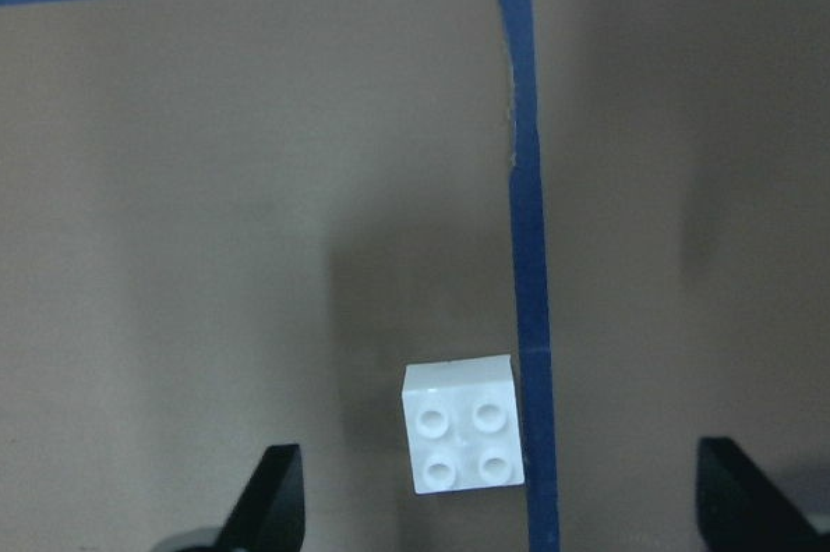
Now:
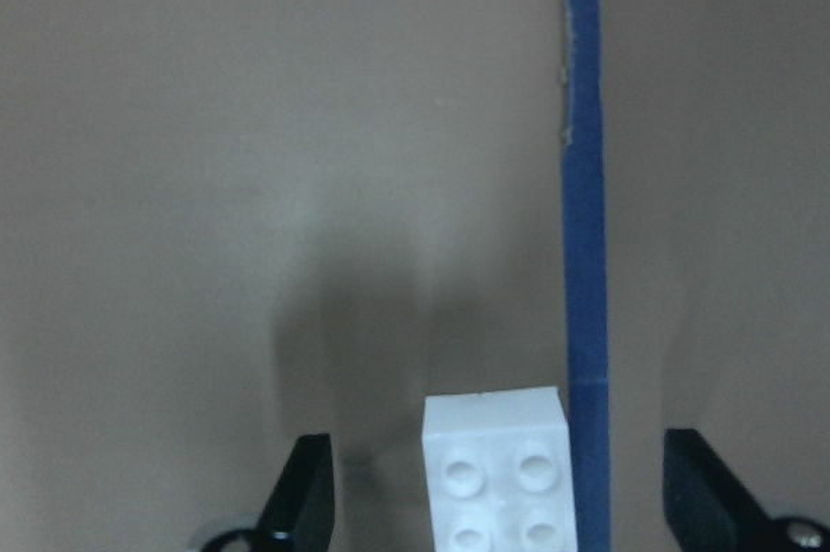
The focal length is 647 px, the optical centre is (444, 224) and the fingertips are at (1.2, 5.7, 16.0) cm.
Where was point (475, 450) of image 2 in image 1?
[443, 402]
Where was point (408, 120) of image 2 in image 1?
[389, 150]
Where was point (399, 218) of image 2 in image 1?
[384, 224]
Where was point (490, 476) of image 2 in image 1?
[454, 422]
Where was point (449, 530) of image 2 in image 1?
[424, 464]
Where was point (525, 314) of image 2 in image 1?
[483, 297]
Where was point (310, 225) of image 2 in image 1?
[314, 231]
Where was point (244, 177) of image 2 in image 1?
[262, 196]
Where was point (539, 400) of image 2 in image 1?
[494, 364]
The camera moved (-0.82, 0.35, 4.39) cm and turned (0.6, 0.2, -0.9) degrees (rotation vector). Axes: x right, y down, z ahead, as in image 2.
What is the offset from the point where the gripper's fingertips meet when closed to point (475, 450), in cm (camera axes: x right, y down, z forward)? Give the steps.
In image 1: (443, 402)
Lens distortion: small
Without the rotation = (443, 402) rotated by (-0.6, -0.2, 0.9) degrees = (438, 409)
Shift in y = 409 - 450 = -41 px
Pixels from centre = 409 - 224 = 185 px
Depth = (focal length * move down - pixels from centre * move ahead) / shift = (647 * 0.35 - 185 * 4.39) / (-41) = (226.45 - 812.15) / (-41) = -585.7 / (-41) = 14.3 cm
Right of the camera = (x - centre x) * depth / focal length = (475 - 444) * 14.3 / 647 = 0.7 cm
Down from the camera = (y - centre y) * depth / focal length = (450 - 224) * 14.3 / 647 = 5.0 cm
Offset = (right, down, depth) - fingertips = (0.7, 5.0, 14.3) - (1.2, 5.7, 16.0) = (-0.5, -0.7, -1.7) cm
If I closed now, would that point be between the fingertips? yes
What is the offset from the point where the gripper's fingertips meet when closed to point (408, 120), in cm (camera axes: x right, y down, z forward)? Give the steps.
In image 1: (389, 150)
Lens distortion: small
Without the rotation = (389, 150) rotated by (-0.6, -0.2, 0.9) degrees = (388, 156)
Shift in y = 156 - 120 = 36 px
Pixels from centre = 156 - 224 = -68 px
Depth = (focal length * move down - pixels from centre * move ahead) / shift = (647 * 0.35 - (-68) * 4.39) / 36 = (226.45 - (-298.52)) / 36 = 524.97 / 36 = 14.6 cm
Right of the camera = (x - centre x) * depth / focal length = (408 - 444) * 14.6 / 647 = -0.8 cm
Down from the camera = (y - centre y) * depth / focal length = (120 - 224) * 14.6 / 647 = -2.3 cm
Offset = (right, down, depth) - fingertips = (-0.8, -2.3, 14.6) - (1.2, 5.7, 16.0) = (-2.0, -8.0, -1.4) cm
If I closed now, would that point be between the fingertips? no
